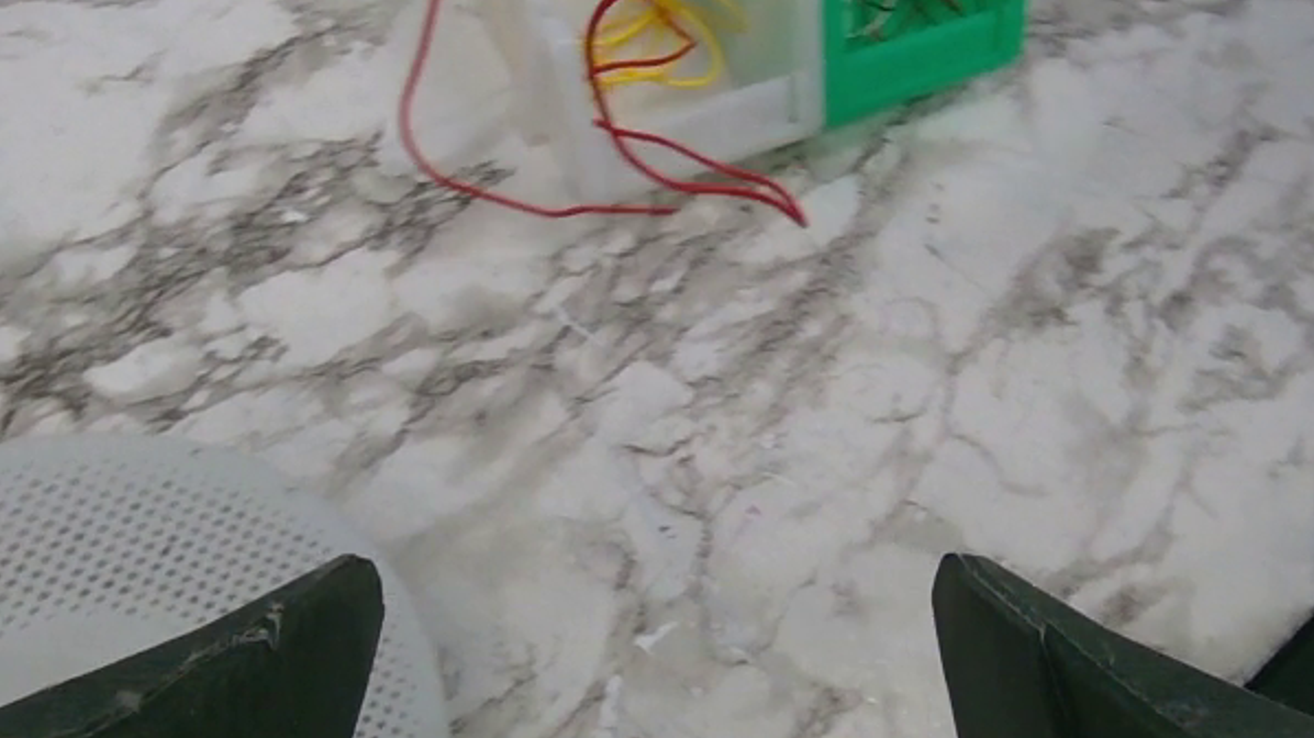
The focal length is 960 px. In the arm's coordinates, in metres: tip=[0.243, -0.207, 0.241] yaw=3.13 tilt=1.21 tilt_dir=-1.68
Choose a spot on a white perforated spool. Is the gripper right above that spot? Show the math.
White perforated spool: pixel (42, 556)
Spot straight below the gripper: (534, 697)
Error right in the image ≈ -0.147 m
Error up in the image ≈ 0.030 m
Image right, in the arm's axes = (cos(yaw), sin(yaw)) = (cos(3.13), sin(3.13)) = (-1.000, 0.012)
Image up, in the arm's axes = (-sin(yaw), cos(yaw)) = (-0.012, -1.000)
Move = error right × image right + error up × image up = -0.147 × (-1.000, 0.012) + 0.030 × (-0.012, -1.000) = (0.147, -0.032) m
Goal = tip + move = (0.243, -0.207) + (0.147, -0.032) = (0.390, -0.239) m
Distance to move = √(0.147² + (-0.032)²) = 0.150 m
Lined up (within 0.02 m)? 0.150 ≥ 0.02, so no
